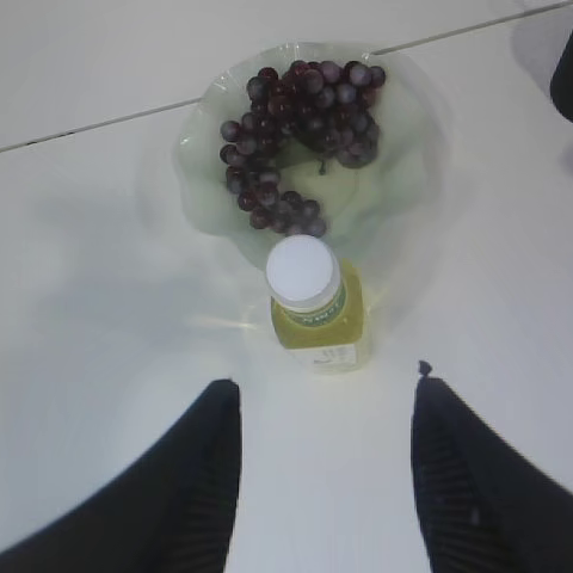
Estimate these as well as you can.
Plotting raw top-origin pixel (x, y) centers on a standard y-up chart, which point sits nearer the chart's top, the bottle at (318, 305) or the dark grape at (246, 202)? The bottle.
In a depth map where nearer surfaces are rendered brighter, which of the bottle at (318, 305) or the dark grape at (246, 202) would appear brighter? The bottle.
